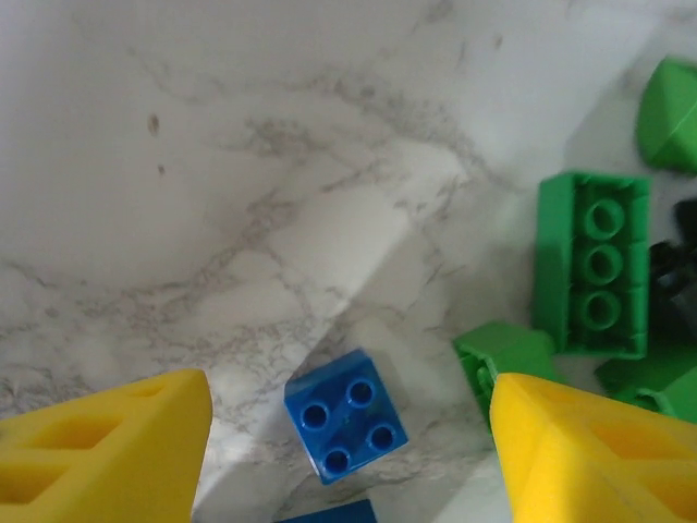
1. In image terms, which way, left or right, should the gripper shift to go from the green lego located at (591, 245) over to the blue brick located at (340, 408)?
Left.
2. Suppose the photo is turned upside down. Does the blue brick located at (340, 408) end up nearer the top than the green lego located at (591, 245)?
Yes.
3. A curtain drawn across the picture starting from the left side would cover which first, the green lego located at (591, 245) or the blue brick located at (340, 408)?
The blue brick.
